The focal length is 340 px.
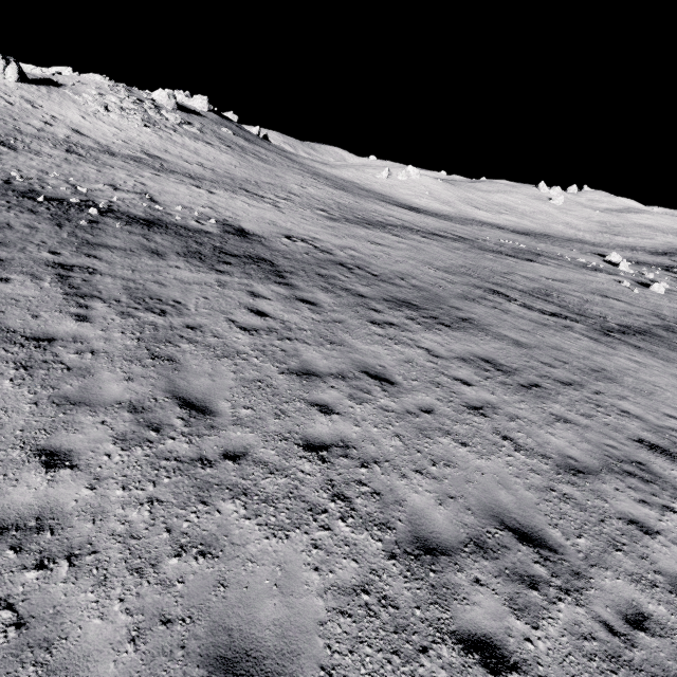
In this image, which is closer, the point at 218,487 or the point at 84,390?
the point at 218,487

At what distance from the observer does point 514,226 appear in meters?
62.4

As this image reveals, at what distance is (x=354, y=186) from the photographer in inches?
2314

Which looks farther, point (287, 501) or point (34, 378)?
point (34, 378)

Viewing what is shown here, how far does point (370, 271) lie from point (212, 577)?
13.7 m

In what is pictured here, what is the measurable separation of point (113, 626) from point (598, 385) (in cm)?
1241

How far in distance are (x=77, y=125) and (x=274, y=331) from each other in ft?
117

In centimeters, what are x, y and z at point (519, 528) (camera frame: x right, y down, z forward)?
(280, 293, 523)

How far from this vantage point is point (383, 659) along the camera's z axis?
347 centimetres

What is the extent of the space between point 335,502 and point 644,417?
9488mm

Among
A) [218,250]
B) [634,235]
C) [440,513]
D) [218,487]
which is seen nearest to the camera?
[218,487]

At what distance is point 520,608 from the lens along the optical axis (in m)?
4.20

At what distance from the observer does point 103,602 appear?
133 inches

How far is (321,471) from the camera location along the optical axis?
5355mm

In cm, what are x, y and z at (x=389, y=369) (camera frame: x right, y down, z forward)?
(129, 79, 852)

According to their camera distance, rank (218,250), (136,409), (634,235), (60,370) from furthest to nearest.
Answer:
(634,235), (218,250), (60,370), (136,409)

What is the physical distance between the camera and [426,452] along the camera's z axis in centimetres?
624

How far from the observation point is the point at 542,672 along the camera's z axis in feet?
12.1

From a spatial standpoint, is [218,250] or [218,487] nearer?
[218,487]

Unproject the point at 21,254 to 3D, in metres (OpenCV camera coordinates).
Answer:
(-8.98, -2.38, 9.59)

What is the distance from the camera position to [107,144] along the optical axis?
2850cm

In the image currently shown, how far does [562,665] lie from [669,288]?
131 ft

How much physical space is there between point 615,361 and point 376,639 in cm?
1342
